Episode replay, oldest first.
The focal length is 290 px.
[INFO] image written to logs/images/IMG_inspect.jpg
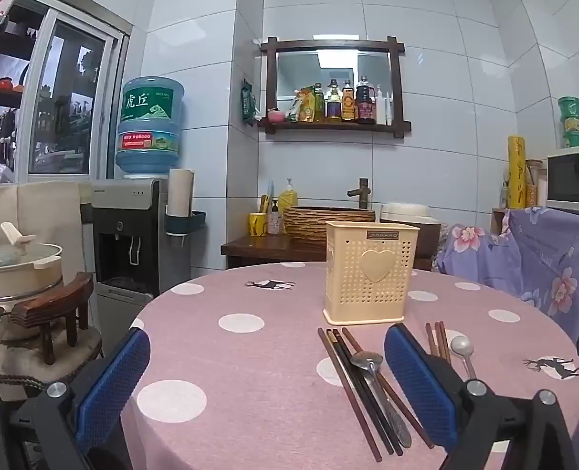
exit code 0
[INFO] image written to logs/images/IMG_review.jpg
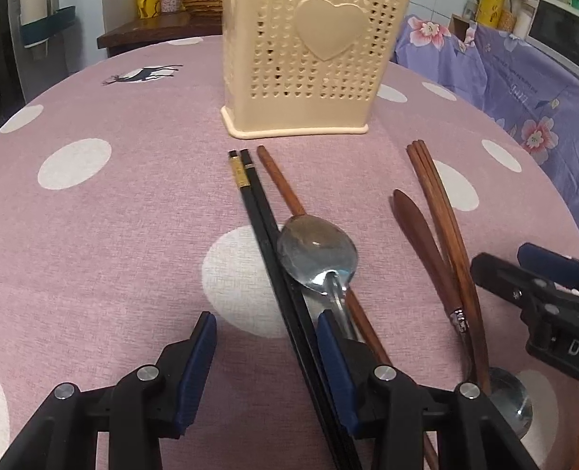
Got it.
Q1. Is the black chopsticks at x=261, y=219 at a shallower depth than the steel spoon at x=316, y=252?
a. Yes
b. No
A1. b

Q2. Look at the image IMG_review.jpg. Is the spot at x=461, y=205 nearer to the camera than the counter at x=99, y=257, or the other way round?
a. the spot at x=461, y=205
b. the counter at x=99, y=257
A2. b

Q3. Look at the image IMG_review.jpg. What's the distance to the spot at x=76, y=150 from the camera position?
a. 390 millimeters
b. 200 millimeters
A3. b

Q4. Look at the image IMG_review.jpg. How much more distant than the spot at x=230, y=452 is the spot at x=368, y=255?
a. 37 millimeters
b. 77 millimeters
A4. b

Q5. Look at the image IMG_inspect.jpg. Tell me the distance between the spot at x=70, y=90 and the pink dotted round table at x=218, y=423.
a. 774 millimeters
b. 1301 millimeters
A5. b

